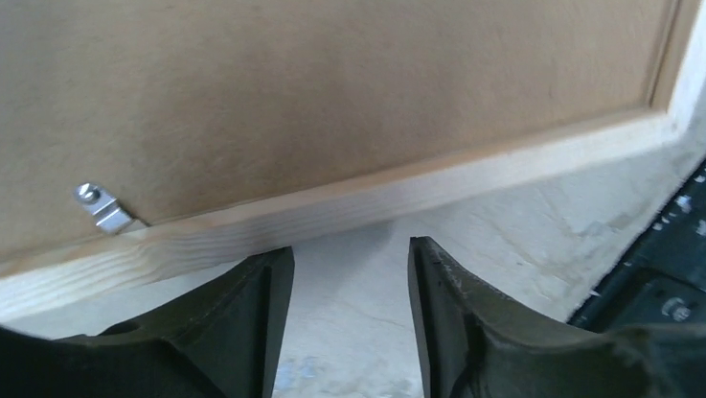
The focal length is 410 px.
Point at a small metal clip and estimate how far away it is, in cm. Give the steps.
Pixel: (100, 203)
Endpoints: (77, 186), (125, 229)
Apparent span = √((125 - 77)² + (229 - 186)²) = 64 px
Physical span ≈ 1.8 cm
Distance from the camera = focal length · physical span / apparent span = 410 · 1.8 / 64 = 11.5 cm
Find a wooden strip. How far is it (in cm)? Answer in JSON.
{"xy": [15, 288], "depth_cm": 11.9}
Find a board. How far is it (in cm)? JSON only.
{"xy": [359, 83], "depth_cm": 13.0}
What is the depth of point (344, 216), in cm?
14.6
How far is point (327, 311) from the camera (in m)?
0.173
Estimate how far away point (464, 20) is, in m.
0.131
